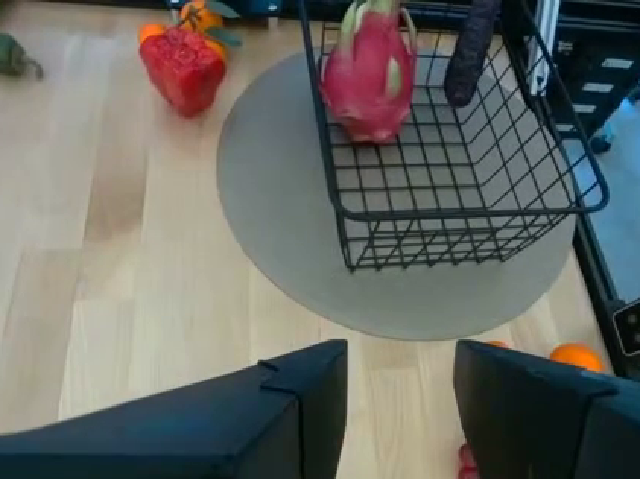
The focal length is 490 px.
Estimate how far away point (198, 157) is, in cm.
48.7
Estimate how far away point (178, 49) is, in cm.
45.2
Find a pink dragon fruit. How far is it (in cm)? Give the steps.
Location: (371, 63)
Edges: (324, 67), (413, 74)
Size in the image = √((413 - 324)² + (74 - 67)²) = 89 px
True size ≈ 8.4 cm
Distance from the camera = focal length · true size / size in the image = 490 · 8.4 / 89 = 46.2 cm
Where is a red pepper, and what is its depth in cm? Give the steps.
Location: (184, 63)
Edges: (159, 90), (206, 44)
Size in the image = √((206 - 159)² + (90 - 44)²) = 66 px
True size ≈ 6.2 cm
Distance from the camera = focal length · true size / size in the image = 490 · 6.2 / 66 = 46.0 cm
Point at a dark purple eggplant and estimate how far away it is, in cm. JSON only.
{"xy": [465, 67], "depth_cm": 49.4}
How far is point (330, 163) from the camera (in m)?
0.384
